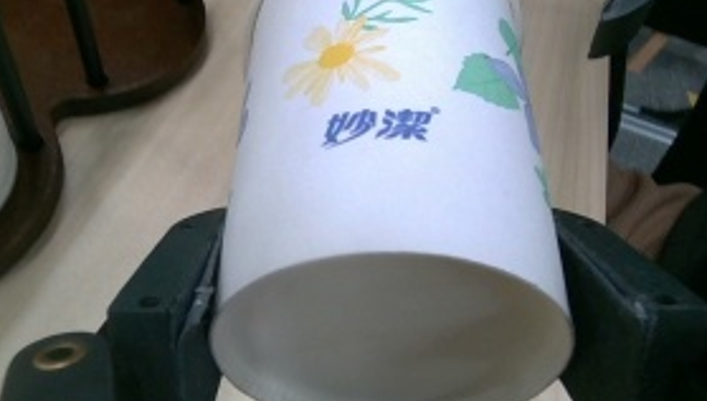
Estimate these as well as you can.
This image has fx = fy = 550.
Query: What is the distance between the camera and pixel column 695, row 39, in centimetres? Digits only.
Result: 131.1
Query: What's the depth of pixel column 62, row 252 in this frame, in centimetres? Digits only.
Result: 18.1
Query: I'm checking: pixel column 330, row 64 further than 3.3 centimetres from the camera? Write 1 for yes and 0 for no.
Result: 1
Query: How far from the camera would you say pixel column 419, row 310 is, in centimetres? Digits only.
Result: 6.7
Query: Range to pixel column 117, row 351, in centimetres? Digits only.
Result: 6.4
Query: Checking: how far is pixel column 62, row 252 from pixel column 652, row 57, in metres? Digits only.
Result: 1.630
